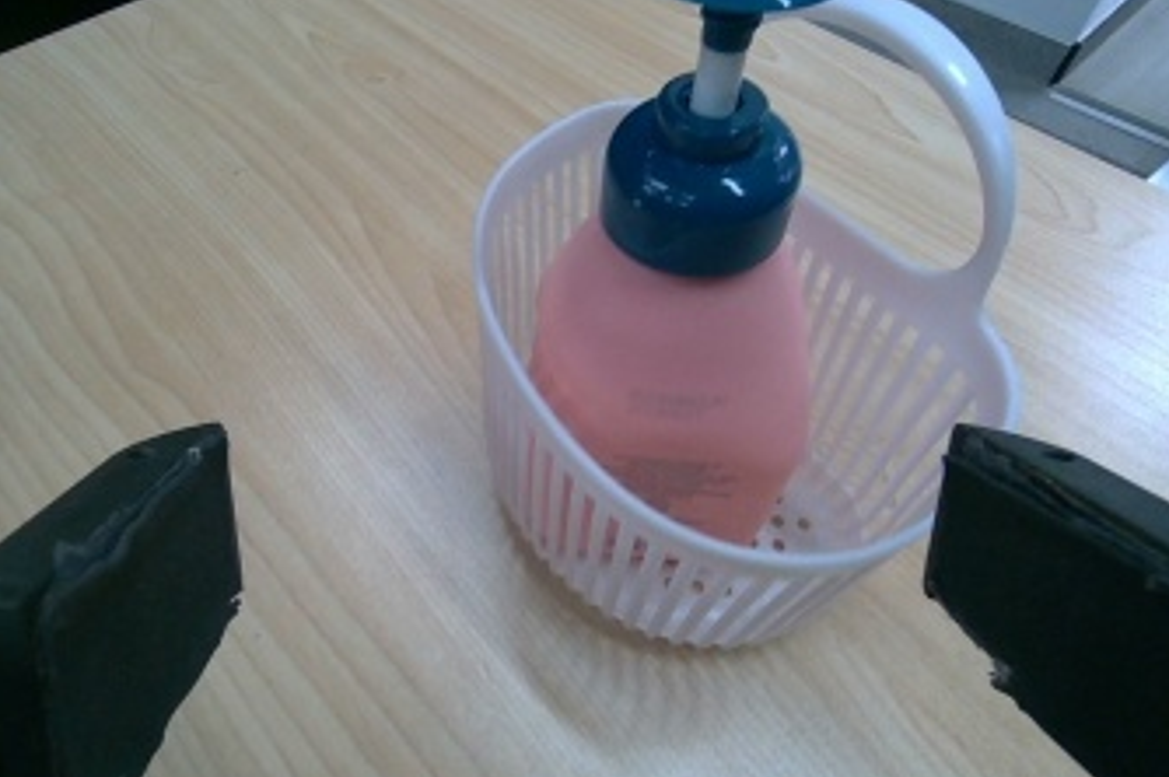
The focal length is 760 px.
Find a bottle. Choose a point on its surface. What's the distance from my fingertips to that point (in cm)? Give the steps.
Where the fingertips would meet: at (573, 453), depth ≈ 11.2 cm
Bottle: at (670, 316), depth ≈ 15.3 cm
Forward = object depth − fingertip depth = 15.3 − 11.2 = 4.1 cm
Right of the fingertips ≈ 2.3 cm
Down from the fingertips ≈ -2.5 cm
Straight-line distance = √(forward² + right² + down²) = √(4.1² + 2.3² + (-2.5)²) = 5.3 cm
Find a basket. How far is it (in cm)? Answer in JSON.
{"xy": [915, 369], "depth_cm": 18.6}
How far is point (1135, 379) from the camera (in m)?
0.270
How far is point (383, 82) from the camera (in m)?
0.386
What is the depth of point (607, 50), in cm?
39.6
